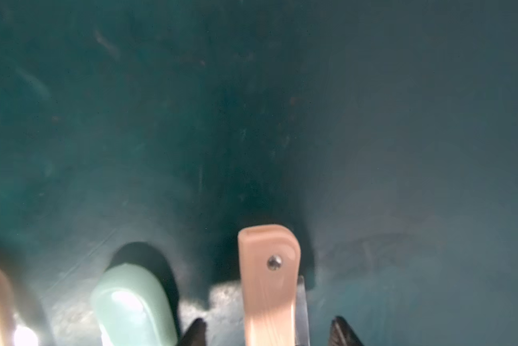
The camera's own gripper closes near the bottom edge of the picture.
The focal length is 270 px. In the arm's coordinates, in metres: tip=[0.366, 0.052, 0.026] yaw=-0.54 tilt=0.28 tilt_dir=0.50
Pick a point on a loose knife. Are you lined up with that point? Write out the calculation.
Loose knife: at (269, 263)
Where the gripper would land: (258, 337)
Offset right in the image ≈ 0.003 m
Offset up in the image ≈ 0.026 m
Image right, in the arm's axes = (cos(yaw), sin(yaw)) = (cos(-0.54), sin(-0.54)) = (0.858, -0.514)
Image up, in the arm's axes = (-sin(yaw), cos(yaw)) = (0.514, 0.858)
Move = offset right × image right + offset up × image up = 0.003 × (0.858, -0.514) + 0.026 × (0.514, 0.858) = (0.016, 0.021) m
New position = tip + move = (0.366, 0.052) + (0.016, 0.021) = (0.382, 0.073) m
Length of the move = √(0.016² + 0.021²) = 0.026 m
Lined up (within 0.02 m)? 0.026 ≥ 0.02, so no
